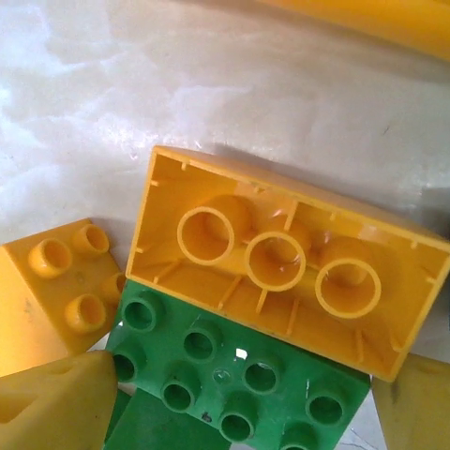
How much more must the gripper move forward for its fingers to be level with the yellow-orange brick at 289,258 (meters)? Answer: 0.007 m.
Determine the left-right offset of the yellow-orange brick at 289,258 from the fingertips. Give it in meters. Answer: Right: 0.010 m.
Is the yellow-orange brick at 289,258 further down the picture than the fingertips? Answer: No.
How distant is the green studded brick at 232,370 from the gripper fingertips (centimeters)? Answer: 0.4 cm.
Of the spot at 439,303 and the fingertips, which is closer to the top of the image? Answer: The spot at 439,303.
